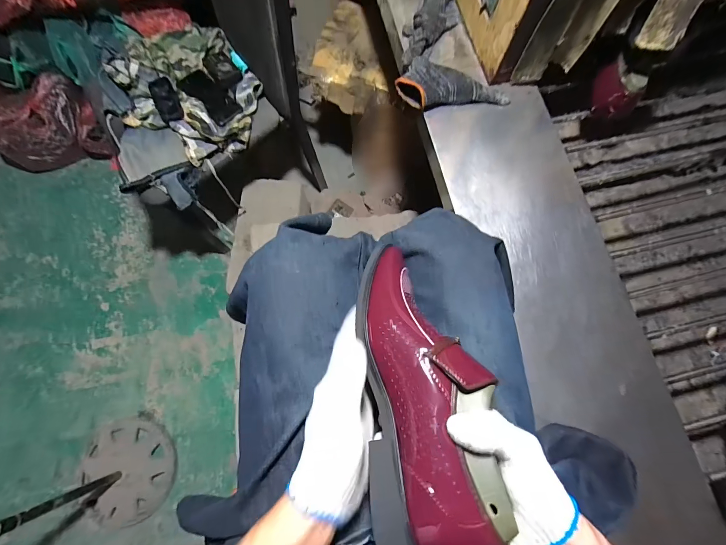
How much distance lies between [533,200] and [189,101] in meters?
0.808

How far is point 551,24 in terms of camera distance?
46.3 cm

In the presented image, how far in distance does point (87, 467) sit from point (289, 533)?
1.197 meters

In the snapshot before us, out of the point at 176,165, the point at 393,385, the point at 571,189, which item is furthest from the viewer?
the point at 176,165

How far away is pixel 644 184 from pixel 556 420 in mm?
547

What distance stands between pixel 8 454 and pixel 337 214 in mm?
1343

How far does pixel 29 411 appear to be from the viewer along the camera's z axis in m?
1.094

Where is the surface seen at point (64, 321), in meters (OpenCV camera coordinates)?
(-1.056, 0.175, 1.165)

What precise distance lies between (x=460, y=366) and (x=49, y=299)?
4.960ft

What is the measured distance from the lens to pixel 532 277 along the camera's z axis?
486 mm

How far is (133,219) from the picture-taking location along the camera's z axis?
128.1 cm

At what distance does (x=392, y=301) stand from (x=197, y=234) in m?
1.098

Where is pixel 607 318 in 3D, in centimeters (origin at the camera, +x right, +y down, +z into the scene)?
(34.8, 6.6, 46.8)

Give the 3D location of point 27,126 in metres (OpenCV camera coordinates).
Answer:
(-1.211, -0.526, 1.186)

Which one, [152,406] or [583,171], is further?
[152,406]

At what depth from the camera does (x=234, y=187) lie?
1192mm

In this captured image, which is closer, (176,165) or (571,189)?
(571,189)

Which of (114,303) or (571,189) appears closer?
(571,189)

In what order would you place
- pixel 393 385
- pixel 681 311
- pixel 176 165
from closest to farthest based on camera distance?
pixel 393 385, pixel 681 311, pixel 176 165

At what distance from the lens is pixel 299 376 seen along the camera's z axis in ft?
1.143

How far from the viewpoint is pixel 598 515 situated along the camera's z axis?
357 mm

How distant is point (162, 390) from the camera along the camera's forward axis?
1.108 m

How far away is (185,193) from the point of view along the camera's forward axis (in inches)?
31.95
